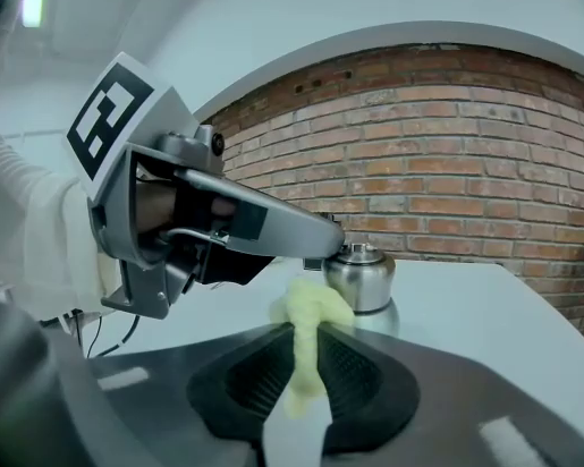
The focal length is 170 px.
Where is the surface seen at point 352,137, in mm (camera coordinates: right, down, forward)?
(192, -316, 501)

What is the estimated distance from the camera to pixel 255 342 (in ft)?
0.250

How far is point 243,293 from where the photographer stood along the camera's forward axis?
354 mm

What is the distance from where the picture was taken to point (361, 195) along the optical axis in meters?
0.522

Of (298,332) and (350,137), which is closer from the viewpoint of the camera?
(298,332)

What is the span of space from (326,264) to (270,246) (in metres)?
0.043

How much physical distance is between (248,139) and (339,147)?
1.420 feet

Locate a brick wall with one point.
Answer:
(476, 163)

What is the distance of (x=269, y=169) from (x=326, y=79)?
41.1 centimetres

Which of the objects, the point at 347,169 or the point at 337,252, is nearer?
the point at 337,252

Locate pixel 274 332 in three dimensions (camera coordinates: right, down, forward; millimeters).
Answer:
(-10, 55, 88)

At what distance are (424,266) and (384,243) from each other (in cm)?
15.2

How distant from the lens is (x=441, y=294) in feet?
0.835

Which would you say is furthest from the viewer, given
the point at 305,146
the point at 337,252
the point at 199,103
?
the point at 199,103

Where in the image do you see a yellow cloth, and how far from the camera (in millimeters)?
(307,329), 95 millimeters

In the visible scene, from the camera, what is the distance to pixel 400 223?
469mm

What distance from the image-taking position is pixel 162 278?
94 millimetres

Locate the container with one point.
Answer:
(360,278)

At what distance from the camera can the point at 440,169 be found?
0.379 metres

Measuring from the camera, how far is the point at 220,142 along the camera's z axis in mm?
124
